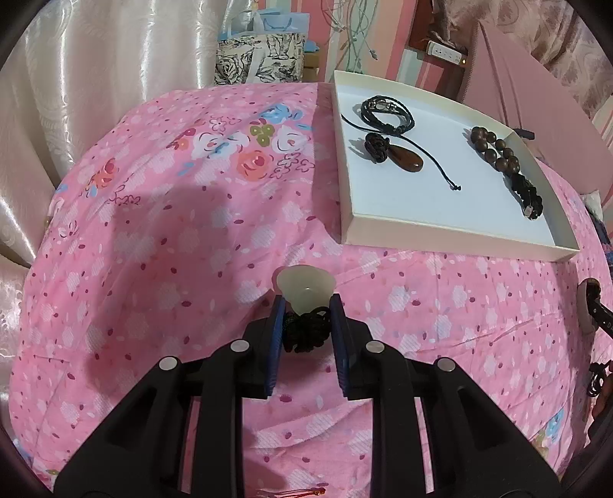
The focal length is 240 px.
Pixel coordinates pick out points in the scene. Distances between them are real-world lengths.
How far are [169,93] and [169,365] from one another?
369mm

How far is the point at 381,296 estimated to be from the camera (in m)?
0.14

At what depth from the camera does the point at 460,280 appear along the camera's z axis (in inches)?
5.84

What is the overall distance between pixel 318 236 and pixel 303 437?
123mm

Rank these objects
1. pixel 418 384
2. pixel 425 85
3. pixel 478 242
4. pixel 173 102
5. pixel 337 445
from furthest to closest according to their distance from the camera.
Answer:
pixel 425 85, pixel 173 102, pixel 478 242, pixel 337 445, pixel 418 384

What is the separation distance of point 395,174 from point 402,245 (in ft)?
0.25

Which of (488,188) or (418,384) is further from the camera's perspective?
(488,188)

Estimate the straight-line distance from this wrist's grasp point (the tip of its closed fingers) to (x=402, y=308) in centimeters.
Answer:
6.1

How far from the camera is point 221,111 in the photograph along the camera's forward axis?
8.54 inches

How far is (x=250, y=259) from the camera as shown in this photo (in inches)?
5.52

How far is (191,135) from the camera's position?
189mm

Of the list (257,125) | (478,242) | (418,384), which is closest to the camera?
(418,384)

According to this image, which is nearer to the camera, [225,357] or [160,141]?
[225,357]

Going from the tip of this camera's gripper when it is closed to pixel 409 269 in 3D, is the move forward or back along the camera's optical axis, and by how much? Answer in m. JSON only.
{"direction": "forward", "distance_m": 0.020}

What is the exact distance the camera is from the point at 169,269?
0.13m

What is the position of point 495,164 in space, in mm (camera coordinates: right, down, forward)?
(248, -105, 224)

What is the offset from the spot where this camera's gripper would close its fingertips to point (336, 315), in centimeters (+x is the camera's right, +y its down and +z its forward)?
(1.3, -0.3, -3.0)

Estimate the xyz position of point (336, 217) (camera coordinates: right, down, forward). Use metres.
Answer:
(0.020, -0.019, 0.161)

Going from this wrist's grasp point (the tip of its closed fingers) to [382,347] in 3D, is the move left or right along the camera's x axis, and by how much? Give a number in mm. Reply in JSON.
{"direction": "right", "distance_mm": 27}

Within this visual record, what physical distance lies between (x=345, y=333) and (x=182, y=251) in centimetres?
10.8

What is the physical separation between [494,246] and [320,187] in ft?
0.48

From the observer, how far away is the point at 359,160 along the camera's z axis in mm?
198

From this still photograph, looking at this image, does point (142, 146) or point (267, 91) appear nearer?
point (142, 146)

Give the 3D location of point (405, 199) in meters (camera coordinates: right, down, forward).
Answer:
(0.081, -0.036, 0.179)

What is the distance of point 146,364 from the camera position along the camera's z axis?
9.9 centimetres

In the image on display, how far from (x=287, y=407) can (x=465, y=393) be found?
0.287 feet

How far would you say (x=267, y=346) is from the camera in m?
0.08
